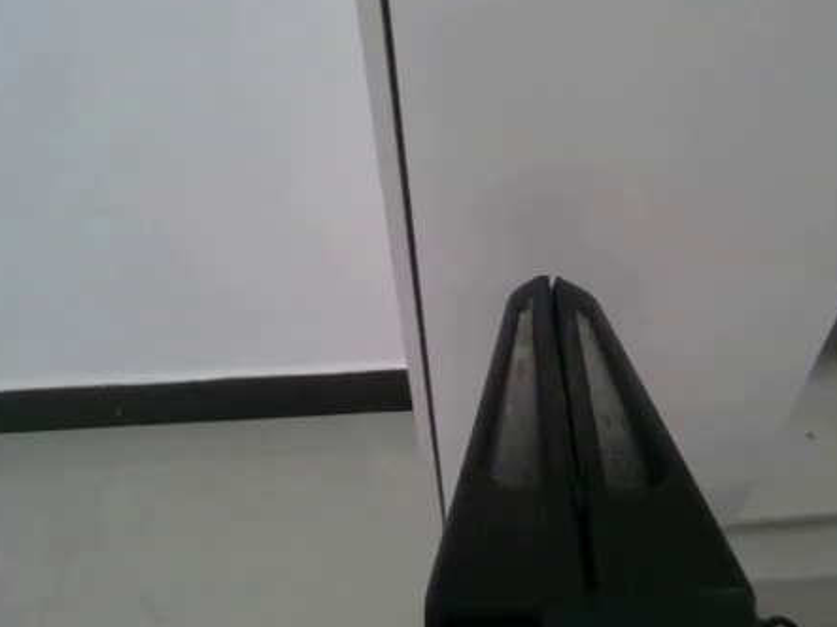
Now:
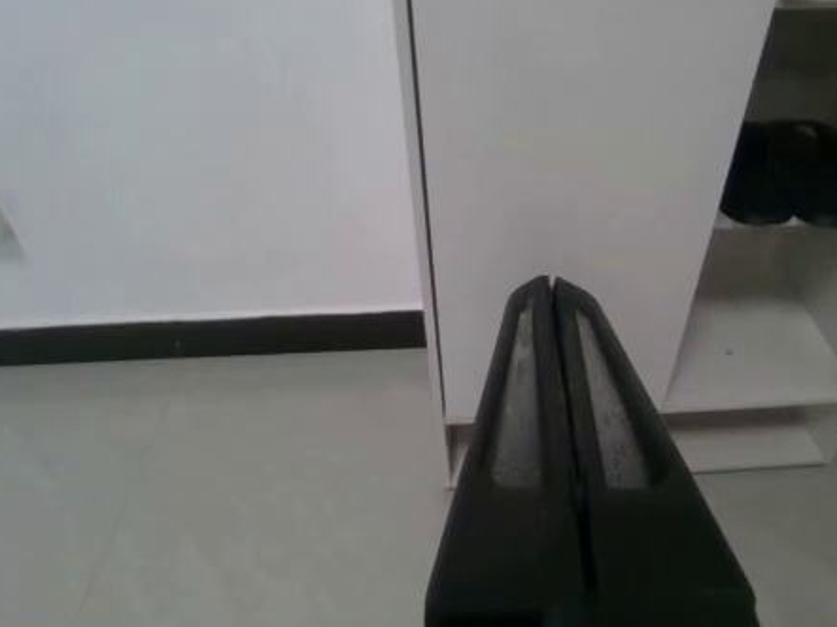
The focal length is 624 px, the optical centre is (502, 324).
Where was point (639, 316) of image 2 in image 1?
[715, 423]
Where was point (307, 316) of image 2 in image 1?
[271, 377]
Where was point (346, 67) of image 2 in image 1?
[307, 67]
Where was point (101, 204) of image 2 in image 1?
out of view
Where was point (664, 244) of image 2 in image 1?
[764, 332]
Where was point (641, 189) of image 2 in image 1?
[740, 258]
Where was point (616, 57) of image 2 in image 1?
[726, 50]
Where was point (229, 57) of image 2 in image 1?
[147, 54]
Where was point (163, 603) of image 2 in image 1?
out of view
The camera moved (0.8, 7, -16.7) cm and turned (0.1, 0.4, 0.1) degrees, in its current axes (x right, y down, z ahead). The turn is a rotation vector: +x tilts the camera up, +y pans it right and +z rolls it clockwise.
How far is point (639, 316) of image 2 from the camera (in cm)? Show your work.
Same point in image 1: (715, 423)
Lens distortion: small
With the camera's turn undone = (715, 423) rotated by (-0.1, -0.4, -0.1) degrees = (710, 424)
Shift in y = 424 - 316 = 108 px
Pixels from centre = 424 - 324 = 100 px
Depth = (focal length × move down - pixels from centre × move ahead) / shift = (624 × 7 - 100 × (-16.7)) / 108 = (4368 - (-1670)) / 108 = 6038 / 108 = 55.9 cm
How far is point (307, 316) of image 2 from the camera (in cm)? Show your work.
Same point in image 1: (271, 377)
Lens distortion: small
With the camera's turn undone = (271, 377) rotated by (-0.1, -0.4, -0.1) degrees = (266, 379)
Shift in y = 379 - 316 = 63 px
Pixels from centre = 379 - 324 = 55 px
Depth = (focal length × move down - pixels from centre × move ahead) / shift = (624 × 7 - 55 × (-16.7)) / 63 = (4368 - (-918.5)) / 63 = 5286.5 / 63 = 83.9 cm
